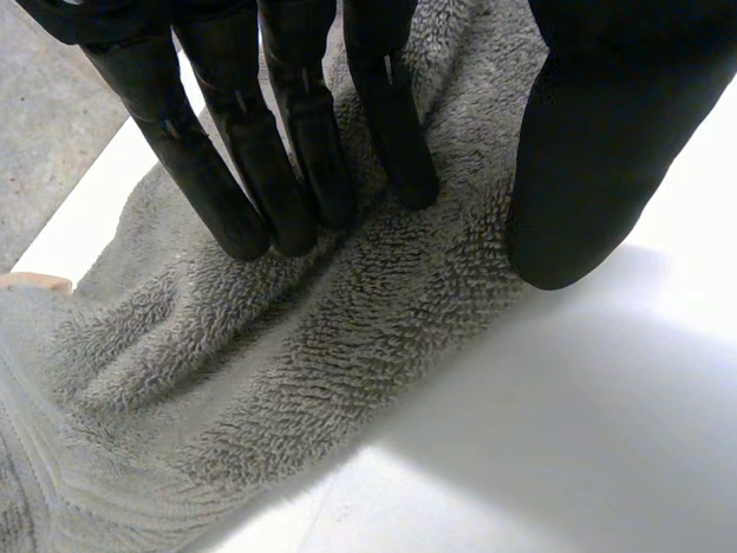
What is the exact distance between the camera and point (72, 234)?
43.3 cm

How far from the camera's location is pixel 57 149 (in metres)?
0.520

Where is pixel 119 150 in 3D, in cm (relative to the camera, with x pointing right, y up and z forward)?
(-27.5, 13.9, 51.1)

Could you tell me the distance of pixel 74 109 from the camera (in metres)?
0.528

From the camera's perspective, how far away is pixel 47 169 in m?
0.516

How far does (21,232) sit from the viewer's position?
510 mm

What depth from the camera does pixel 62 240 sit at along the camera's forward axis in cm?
44.2

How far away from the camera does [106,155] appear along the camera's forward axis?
1.743 ft

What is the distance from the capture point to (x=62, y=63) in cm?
51.2

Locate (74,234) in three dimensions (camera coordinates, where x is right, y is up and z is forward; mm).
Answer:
(-272, 39, 428)

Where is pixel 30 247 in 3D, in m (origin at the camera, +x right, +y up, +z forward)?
(-0.374, 0.032, 0.509)

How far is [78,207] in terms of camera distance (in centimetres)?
47.8
